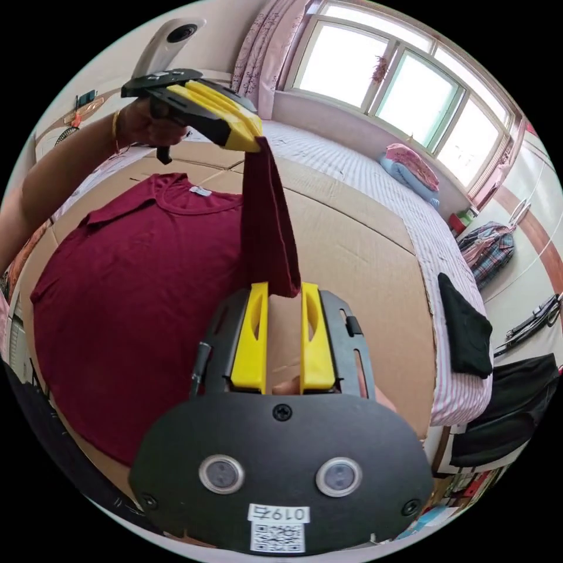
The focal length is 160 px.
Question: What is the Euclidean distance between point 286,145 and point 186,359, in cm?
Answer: about 151 centimeters

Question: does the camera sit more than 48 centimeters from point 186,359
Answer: no

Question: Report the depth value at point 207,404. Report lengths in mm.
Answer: about 45 millimeters

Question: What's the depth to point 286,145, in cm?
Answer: about 104 centimeters

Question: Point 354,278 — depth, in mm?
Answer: about 387 millimeters

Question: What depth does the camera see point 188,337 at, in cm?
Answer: about 22 centimeters

